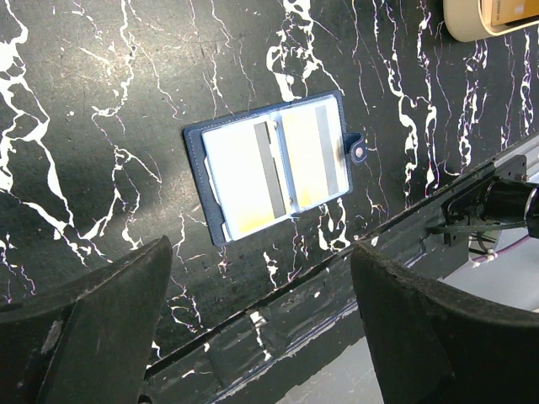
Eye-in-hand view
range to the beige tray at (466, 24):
35 centimeters.
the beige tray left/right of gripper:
Right.
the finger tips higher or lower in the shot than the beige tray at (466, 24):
Lower.
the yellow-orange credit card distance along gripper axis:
34 centimeters.
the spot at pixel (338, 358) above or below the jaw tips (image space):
Below.
